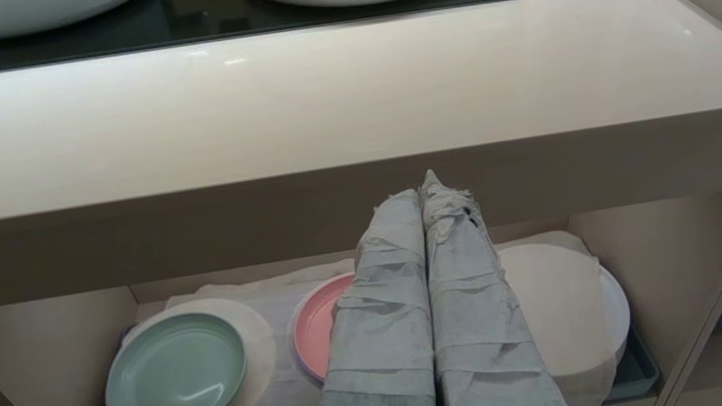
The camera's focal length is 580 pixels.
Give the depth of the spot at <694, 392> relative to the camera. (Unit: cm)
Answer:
78 cm
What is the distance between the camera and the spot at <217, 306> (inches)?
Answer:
35 in
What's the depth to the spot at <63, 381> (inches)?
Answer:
28 in
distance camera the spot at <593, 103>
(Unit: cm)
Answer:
47 cm
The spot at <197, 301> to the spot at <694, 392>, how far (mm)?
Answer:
743 mm
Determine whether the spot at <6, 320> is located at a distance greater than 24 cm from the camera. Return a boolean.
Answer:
True
